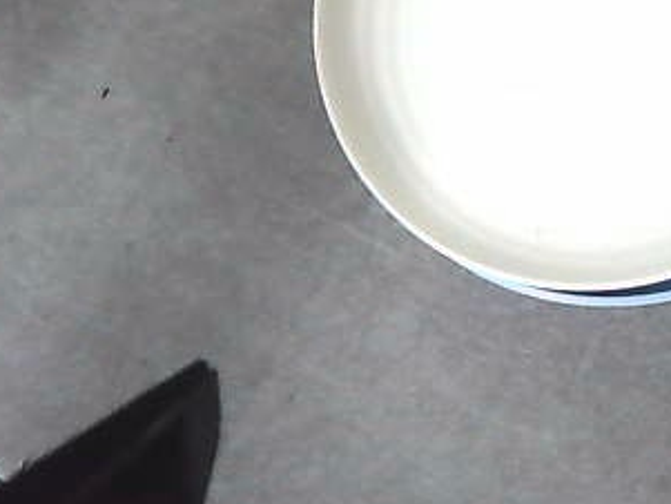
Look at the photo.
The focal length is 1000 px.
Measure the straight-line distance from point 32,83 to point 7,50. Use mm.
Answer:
25 mm
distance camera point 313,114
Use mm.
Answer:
413 mm
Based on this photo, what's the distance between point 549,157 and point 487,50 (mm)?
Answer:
52 mm
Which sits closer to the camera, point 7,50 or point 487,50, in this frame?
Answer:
point 487,50
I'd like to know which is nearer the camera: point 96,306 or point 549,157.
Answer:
point 549,157
